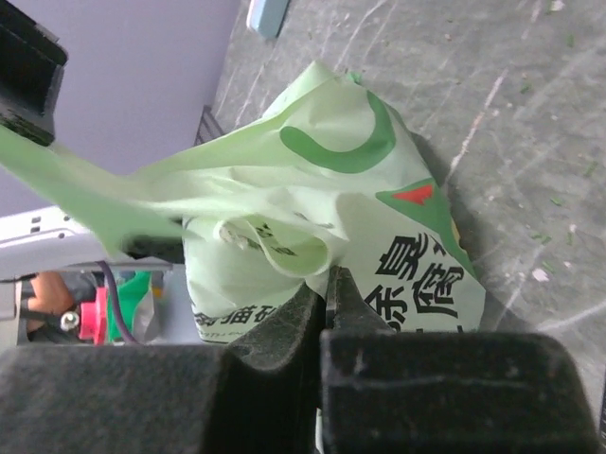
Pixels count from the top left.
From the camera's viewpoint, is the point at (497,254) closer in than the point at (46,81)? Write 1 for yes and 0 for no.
0
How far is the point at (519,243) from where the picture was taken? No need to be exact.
8 inches.
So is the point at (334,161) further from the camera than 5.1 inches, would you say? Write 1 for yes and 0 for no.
1
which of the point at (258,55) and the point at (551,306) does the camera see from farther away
The point at (258,55).
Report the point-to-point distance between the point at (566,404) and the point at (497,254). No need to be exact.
8 inches.
